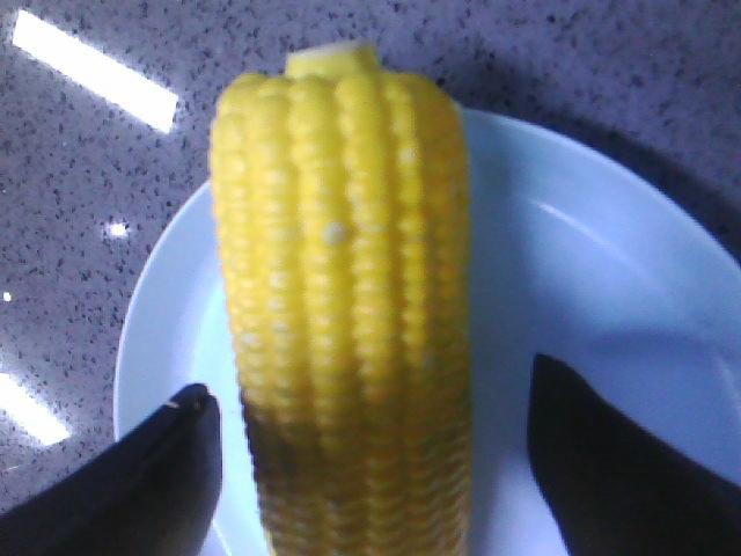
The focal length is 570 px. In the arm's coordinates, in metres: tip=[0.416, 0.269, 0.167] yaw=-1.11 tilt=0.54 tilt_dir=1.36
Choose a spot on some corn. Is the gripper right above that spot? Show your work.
Corn: pixel (340, 165)
Where the gripper would land: (381, 421)
Gap right in the picture ≈ 0.004 m
Gap up in the picture ≈ 0.049 m
Picture right, in the arm's axes = (cos(yaw), sin(yaw)) = (cos(-1.11), sin(-1.11)) = (0.445, -0.896)
Picture up, in the arm's axes = (-sin(yaw), cos(yaw)) = (0.896, 0.445)
Move = gap right × picture right + gap up × picture up = 0.004 × (0.445, -0.896) + 0.049 × (0.896, 0.445) = (0.046, 0.018) m
New position = tip + move = (0.416, 0.269) + (0.046, 0.018) = (0.462, 0.287) m
Length of the move = √(0.046² + 0.018²) = 0.049 m
Lined up (within 0.02 m)? 0.049 ≥ 0.02, so no
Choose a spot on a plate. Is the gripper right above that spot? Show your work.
Plate: pixel (595, 275)
Where the gripper would land: (381, 421)
Gap right in the picture ≈ 0.038 m
Gap up in the picture ≈ 0.028 m
Picture right, in the arm's axes = (cos(yaw), sin(yaw)) = (cos(-1.11), sin(-1.11)) = (0.445, -0.896)
Picture up, in the arm's axes = (-sin(yaw), cos(yaw)) = (0.896, 0.445)
Move = gap right × picture right + gap up × picture up = 0.038 × (0.445, -0.896) + 0.028 × (0.896, 0.445) = (0.042, -0.022) m
New position = tip + move = (0.416, 0.269) + (0.042, -0.022) = (0.458, 0.247) m
Length of the move = √(0.042² + (-0.022)²) = 0.047 m
Lined up (within 0.02 m)? 0.047 ≥ 0.02, so no
